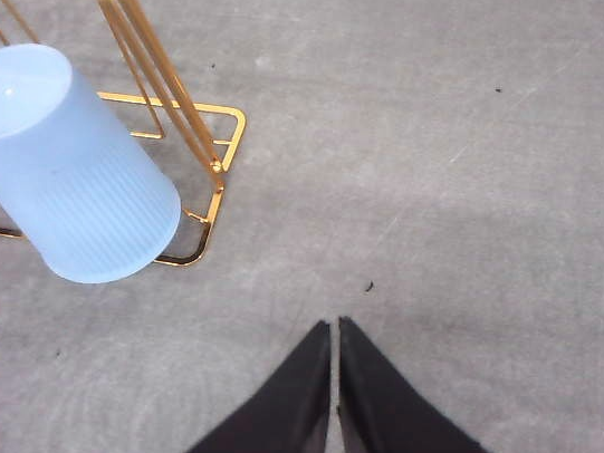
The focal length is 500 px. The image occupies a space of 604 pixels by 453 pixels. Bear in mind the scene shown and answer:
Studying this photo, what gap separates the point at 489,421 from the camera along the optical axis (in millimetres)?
271

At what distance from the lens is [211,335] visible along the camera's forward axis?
1.029ft

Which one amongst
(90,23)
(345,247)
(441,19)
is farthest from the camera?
(90,23)

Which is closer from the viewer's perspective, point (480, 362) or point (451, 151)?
point (480, 362)

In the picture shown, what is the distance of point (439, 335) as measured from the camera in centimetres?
29.5

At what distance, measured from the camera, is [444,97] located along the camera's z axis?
372mm

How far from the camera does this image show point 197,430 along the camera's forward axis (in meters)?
0.290

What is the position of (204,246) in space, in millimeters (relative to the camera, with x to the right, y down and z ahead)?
(-64, 13, 341)

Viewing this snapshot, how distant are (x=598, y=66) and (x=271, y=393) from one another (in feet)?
1.277

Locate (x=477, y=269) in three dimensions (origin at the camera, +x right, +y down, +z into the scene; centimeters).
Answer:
(10.9, 2.7, 30.9)

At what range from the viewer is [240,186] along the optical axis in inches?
14.15

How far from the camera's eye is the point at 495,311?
0.971 feet

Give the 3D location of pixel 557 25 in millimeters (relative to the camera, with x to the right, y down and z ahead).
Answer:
(203, -160, 389)

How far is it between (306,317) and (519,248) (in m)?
0.141

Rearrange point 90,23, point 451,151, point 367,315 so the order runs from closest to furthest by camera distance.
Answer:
point 367,315 → point 451,151 → point 90,23

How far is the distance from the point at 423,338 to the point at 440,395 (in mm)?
32

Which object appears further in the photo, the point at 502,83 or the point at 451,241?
the point at 502,83

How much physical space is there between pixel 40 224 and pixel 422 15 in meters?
0.327

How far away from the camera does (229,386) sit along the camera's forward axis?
0.298 meters

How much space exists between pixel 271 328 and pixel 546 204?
194mm

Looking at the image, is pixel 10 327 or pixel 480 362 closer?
pixel 480 362

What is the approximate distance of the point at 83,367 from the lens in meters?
0.315

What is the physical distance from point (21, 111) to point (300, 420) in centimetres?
19.5
